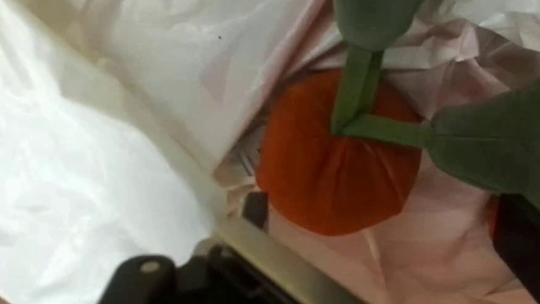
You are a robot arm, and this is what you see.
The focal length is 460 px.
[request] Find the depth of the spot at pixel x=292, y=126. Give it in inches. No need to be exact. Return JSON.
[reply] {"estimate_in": 9}
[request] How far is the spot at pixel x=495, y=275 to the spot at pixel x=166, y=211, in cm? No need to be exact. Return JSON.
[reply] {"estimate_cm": 20}
